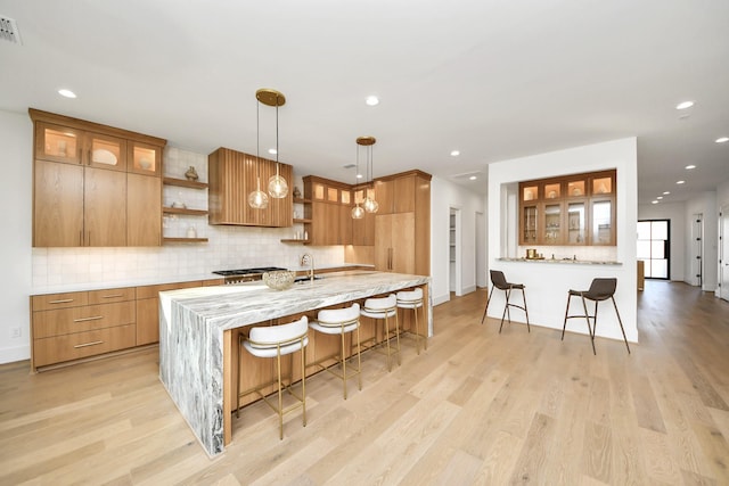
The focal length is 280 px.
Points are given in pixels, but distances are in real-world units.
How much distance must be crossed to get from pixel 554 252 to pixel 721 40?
3.55 meters

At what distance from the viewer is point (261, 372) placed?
90.1 inches

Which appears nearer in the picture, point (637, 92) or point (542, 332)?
point (637, 92)

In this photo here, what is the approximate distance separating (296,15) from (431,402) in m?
2.91

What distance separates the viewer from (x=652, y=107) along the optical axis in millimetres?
2770

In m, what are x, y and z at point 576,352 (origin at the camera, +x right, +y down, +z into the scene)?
(2.52, 1.30, 3.30)

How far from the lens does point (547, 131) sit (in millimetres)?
3377

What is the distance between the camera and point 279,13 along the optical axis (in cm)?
166

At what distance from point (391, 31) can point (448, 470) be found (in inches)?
107

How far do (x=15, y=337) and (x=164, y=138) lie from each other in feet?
8.86

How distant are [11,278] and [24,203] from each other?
0.81 meters

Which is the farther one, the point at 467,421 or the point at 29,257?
the point at 29,257

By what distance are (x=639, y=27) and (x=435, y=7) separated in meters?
1.33

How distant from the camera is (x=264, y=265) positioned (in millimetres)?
4992

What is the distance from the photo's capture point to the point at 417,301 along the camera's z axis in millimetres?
3295

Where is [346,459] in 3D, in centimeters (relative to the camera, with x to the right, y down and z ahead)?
(-11, 131, 169)

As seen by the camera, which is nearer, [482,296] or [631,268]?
[631,268]

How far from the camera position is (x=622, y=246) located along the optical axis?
11.9ft

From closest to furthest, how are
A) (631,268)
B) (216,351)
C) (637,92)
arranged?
(216,351), (637,92), (631,268)

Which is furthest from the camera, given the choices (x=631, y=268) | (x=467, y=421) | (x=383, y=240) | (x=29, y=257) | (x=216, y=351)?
(x=383, y=240)

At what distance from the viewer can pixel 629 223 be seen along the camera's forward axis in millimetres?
3564

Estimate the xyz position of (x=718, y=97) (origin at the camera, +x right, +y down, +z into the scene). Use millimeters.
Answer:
(3242, -1336, 2549)

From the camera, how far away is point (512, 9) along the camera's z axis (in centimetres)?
163
